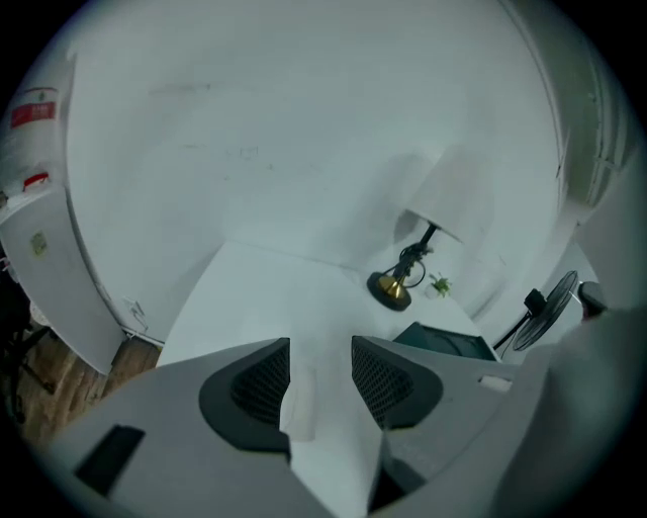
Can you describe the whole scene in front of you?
You are facing a white table against a pale wall, with a lamp, a small green plant and a dark green container towards the right side. A black fan is further to the right, and wooden flooring shows at the lower left. Your own gripper fills much of the bottom of the view.
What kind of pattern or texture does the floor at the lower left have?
Brown wood-grain planks
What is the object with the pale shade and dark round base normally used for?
It is a lamp, used for lighting up the area around it.
Is point column 411, row 253 nearer to the camera than the box @ column 445, row 341, or the other way round?
the box @ column 445, row 341
